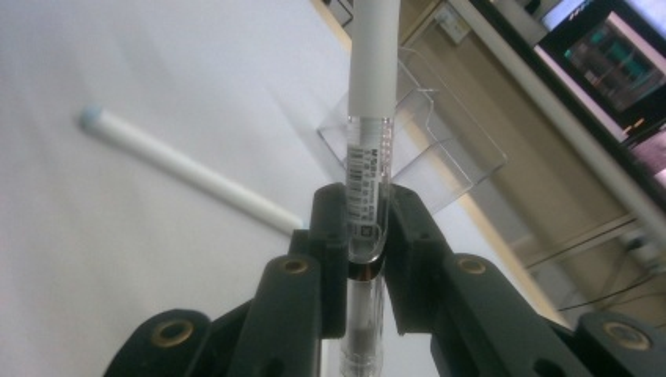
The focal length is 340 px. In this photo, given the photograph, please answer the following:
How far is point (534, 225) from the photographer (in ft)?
4.856

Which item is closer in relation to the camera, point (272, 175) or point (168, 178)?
point (168, 178)

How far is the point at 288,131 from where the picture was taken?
299mm

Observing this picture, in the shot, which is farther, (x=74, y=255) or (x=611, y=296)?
(x=611, y=296)

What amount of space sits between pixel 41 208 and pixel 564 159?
1.615m

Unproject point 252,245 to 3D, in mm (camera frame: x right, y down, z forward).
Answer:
(-49, 35, 210)

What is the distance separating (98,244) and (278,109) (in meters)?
0.190

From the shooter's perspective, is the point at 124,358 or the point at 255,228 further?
the point at 255,228

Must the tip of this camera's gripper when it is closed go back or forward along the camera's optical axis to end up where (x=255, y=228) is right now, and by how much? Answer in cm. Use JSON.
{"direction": "forward", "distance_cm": 10.7}

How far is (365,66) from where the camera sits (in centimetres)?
7.5

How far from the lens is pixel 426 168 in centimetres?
26.4

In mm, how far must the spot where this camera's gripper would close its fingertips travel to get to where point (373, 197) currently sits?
32

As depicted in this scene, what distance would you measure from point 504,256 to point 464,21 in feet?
4.206

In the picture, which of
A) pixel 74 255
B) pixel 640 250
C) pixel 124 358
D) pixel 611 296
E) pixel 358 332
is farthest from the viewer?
pixel 611 296

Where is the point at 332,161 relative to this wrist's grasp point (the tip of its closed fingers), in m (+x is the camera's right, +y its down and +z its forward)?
(-0.009, -0.032, 0.200)

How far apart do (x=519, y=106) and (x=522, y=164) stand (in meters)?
0.247

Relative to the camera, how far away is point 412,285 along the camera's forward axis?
0.243 ft

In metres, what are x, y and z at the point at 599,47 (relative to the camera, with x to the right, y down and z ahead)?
(1.037, -0.547, 1.318)

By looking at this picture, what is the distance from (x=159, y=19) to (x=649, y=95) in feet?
5.412

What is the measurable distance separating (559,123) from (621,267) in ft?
1.964

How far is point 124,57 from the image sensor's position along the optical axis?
236mm

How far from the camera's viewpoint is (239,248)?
20.4 cm

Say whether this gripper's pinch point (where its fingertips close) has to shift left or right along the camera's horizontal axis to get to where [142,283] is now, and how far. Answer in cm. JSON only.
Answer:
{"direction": "left", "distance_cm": 10.0}

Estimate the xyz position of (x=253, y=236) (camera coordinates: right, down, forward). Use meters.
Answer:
(-0.050, 0.030, 0.215)

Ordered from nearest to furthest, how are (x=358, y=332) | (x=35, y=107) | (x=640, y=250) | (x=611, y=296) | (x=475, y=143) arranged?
(x=358, y=332), (x=35, y=107), (x=475, y=143), (x=640, y=250), (x=611, y=296)

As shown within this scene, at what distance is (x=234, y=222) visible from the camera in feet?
0.698

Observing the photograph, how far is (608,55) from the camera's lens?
1.308 meters
